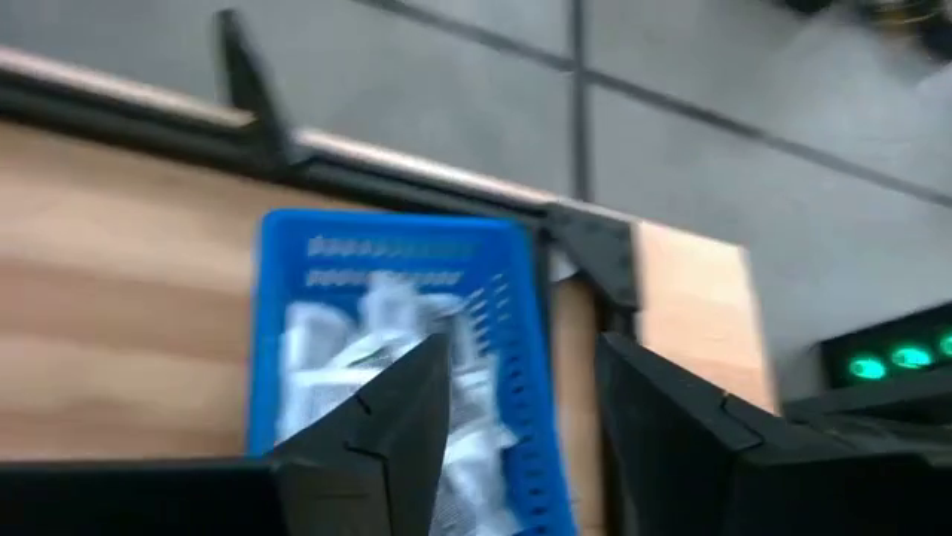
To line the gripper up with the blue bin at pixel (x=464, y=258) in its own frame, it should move 2.1 cm left and 2.2 cm down.
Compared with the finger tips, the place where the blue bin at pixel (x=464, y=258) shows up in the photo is higher.
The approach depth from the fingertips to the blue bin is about 12.4 cm.
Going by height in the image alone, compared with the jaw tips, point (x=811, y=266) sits higher.
